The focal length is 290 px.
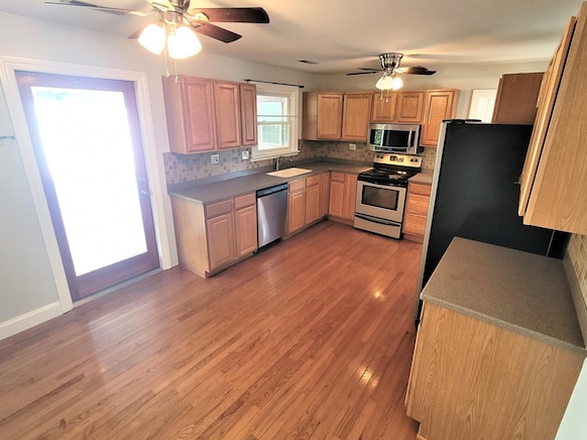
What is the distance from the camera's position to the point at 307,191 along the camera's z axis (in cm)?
438

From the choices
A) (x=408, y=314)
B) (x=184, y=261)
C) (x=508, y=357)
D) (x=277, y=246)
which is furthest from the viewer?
(x=277, y=246)

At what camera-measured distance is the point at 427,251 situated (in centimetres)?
237

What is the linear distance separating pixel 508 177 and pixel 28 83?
3.51 meters

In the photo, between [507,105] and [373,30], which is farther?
[373,30]

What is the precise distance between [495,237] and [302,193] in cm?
263

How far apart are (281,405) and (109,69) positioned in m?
3.00

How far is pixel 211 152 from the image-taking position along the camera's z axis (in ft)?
11.7

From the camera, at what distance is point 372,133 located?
14.9ft

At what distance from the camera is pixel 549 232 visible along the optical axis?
1.85 metres

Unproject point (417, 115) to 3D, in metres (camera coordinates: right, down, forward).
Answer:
(1.75, -1.48, 4.12)

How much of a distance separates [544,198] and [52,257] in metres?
3.33

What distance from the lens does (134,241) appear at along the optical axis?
3175 mm

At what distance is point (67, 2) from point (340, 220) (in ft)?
13.7

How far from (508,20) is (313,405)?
2.88 metres

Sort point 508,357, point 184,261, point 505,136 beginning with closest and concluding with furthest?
point 508,357 < point 505,136 < point 184,261

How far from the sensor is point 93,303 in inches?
111

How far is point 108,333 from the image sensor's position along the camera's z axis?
2445 mm

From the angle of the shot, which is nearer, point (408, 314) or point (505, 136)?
point (505, 136)

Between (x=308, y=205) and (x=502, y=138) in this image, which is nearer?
(x=502, y=138)

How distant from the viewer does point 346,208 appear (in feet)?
15.6

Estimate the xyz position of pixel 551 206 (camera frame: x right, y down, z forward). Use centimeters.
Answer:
(93, -5, 106)

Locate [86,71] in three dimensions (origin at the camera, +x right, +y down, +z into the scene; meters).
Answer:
(-1.72, -1.24, 2.42)
